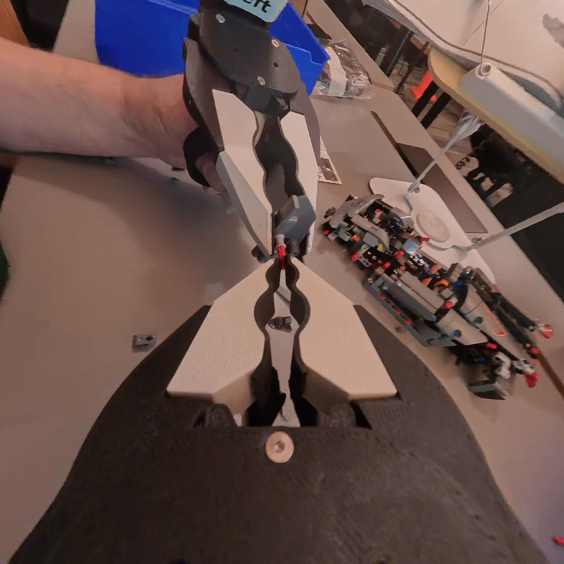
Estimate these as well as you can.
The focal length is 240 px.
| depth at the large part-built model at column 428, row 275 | 11in |
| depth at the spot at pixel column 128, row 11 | 10in |
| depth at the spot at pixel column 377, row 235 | 11in |
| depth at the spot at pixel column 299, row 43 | 16in |
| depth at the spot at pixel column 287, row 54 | 7in |
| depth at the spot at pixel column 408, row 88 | 125in |
